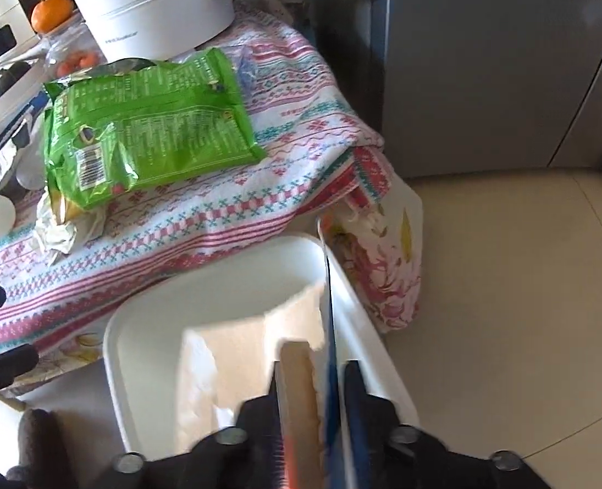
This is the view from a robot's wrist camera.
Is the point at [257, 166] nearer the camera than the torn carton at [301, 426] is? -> No.
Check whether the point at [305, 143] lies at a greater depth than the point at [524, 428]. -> No.
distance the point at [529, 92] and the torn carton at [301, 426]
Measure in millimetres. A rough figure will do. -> The segment joining the point at [529, 92] and the torn carton at [301, 426] has a length of 581 mm.
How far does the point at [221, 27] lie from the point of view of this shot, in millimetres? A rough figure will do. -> The range from the camera to the point at [221, 27] is 418 mm.
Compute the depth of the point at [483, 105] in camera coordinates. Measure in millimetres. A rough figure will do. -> From the viewpoint of this photo, the point at [483, 105] is 446 mm away.
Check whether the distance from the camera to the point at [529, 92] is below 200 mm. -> No.
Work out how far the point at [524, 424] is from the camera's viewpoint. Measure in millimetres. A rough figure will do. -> The depth of the point at [524, 424] is 387 mm.
